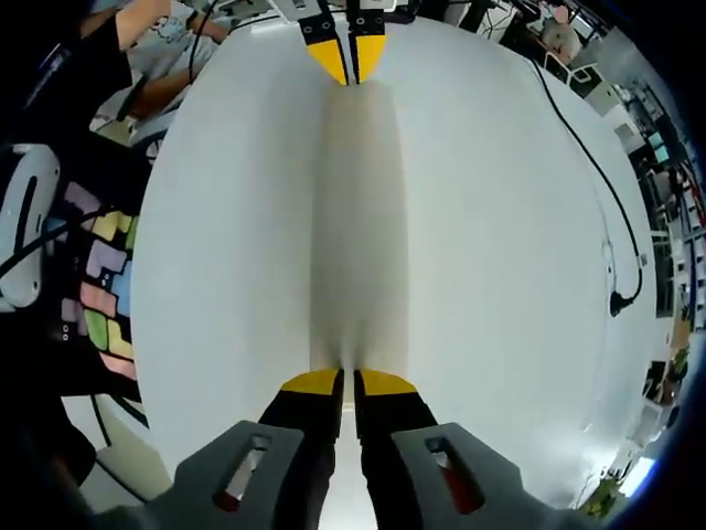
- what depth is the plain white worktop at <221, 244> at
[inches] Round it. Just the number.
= 6
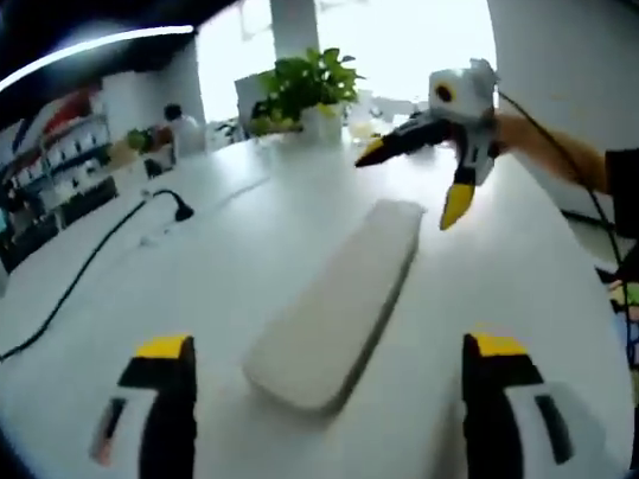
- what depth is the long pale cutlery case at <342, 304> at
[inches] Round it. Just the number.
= 6
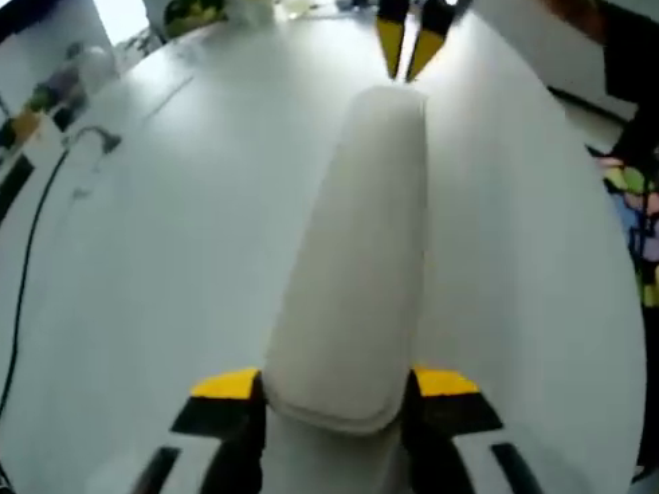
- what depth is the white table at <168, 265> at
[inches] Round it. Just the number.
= 7
